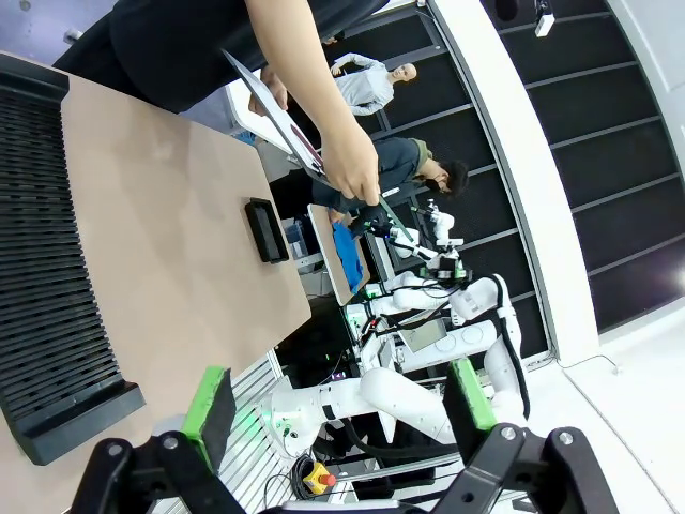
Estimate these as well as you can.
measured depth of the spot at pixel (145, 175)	632 mm
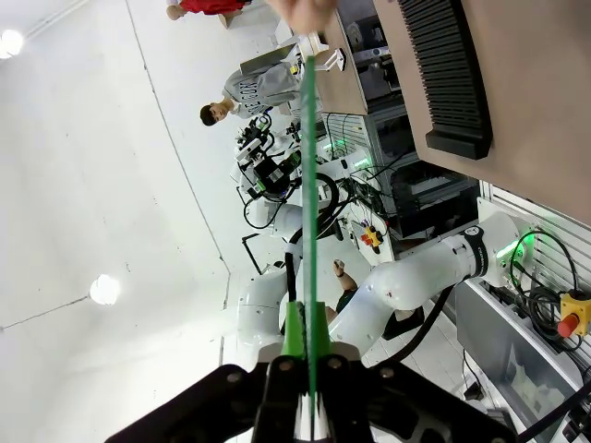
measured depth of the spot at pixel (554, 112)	339 mm
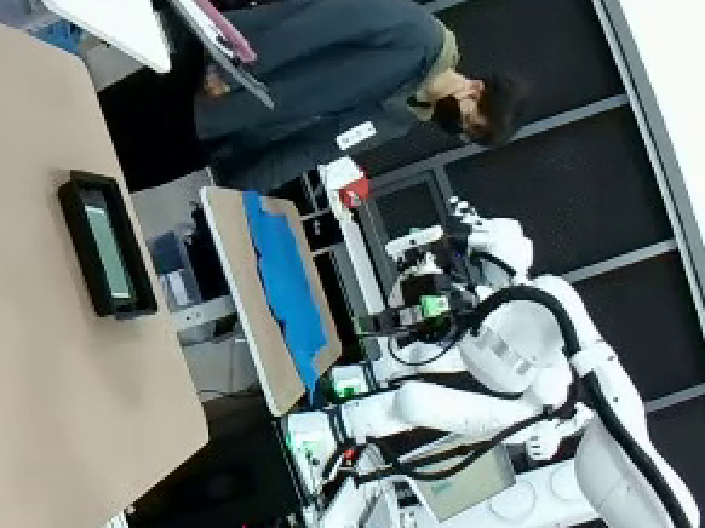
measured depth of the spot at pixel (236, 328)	2217 mm
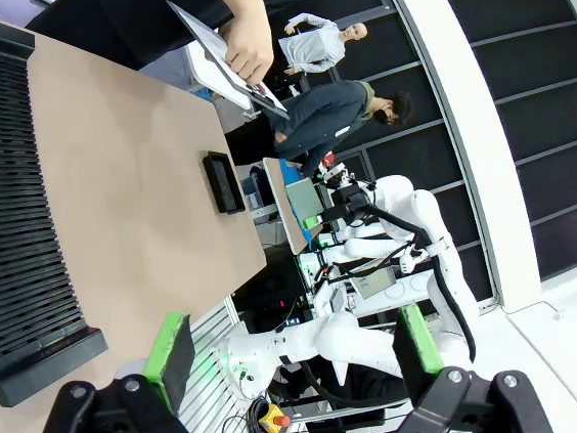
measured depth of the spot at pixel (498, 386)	112 mm
